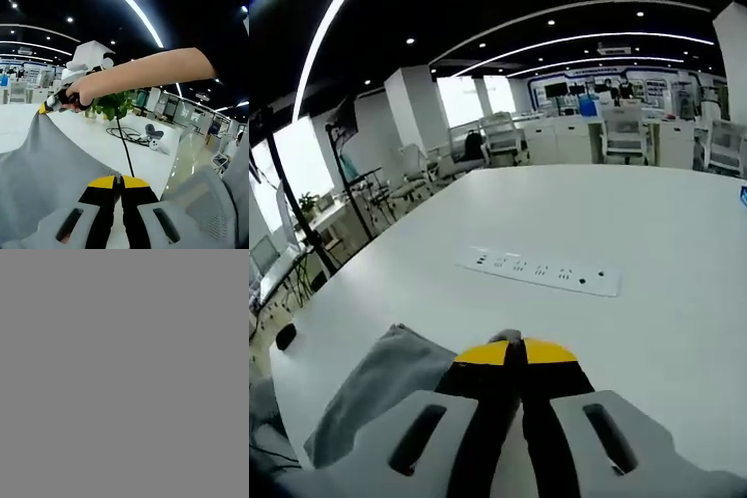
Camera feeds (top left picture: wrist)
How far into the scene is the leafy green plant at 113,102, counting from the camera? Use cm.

72.3 centimetres

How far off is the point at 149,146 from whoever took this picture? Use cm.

64.4 centimetres

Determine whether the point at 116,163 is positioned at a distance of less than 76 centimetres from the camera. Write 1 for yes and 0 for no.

1

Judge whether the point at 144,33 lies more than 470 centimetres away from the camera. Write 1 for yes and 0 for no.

0

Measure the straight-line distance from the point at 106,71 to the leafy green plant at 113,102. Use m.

0.528 metres

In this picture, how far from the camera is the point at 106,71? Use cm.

19.8 centimetres

